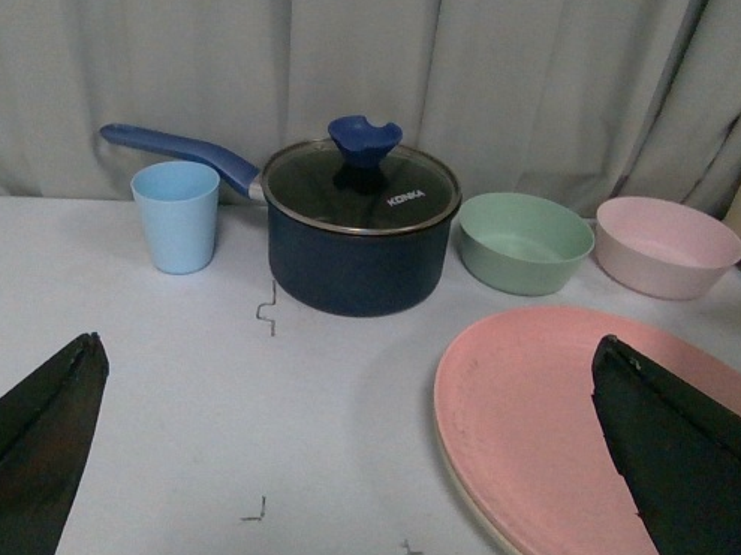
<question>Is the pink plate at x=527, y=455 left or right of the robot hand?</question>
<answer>Right</answer>
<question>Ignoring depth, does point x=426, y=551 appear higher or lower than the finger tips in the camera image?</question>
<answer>Lower</answer>
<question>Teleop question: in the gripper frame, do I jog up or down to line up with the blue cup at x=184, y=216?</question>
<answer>Down</answer>
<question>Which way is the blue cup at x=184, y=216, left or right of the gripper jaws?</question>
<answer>Left</answer>
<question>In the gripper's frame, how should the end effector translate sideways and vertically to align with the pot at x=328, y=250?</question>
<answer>2.7 centimetres right / 18.8 centimetres down</answer>
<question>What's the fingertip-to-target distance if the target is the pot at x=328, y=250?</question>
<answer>36.5 centimetres</answer>
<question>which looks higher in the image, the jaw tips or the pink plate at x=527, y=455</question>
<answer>The jaw tips</answer>
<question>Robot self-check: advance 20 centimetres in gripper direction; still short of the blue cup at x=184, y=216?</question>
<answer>Yes</answer>
